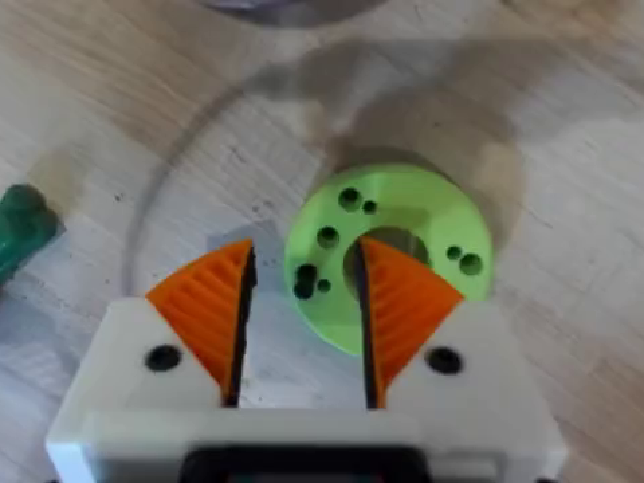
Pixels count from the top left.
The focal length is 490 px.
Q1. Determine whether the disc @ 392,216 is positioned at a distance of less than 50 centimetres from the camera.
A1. Yes

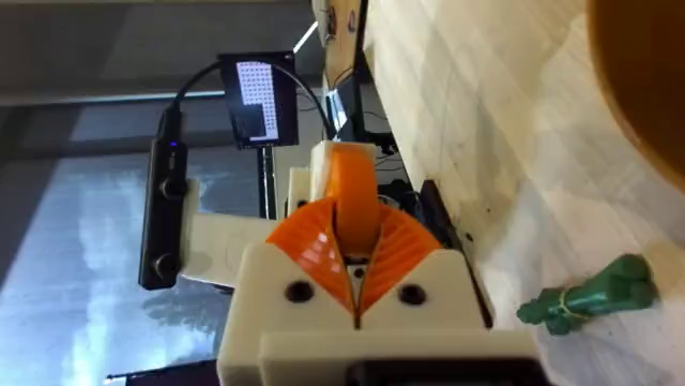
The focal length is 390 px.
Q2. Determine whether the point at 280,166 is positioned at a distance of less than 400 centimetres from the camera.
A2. Yes

